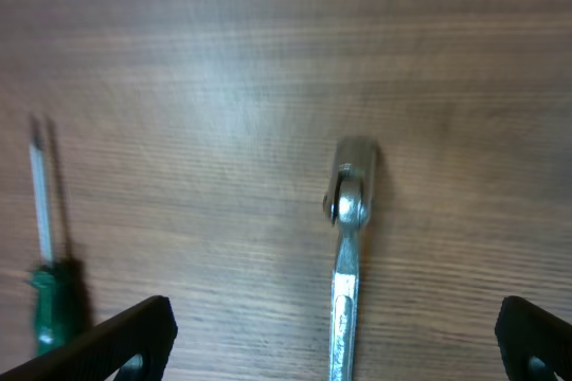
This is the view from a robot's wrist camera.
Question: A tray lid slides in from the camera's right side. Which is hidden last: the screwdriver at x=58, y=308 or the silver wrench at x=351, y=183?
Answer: the screwdriver

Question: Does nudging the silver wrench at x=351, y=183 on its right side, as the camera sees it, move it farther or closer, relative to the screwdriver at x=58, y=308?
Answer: closer

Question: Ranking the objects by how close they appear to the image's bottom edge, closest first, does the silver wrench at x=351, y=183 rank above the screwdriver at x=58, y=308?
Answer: no

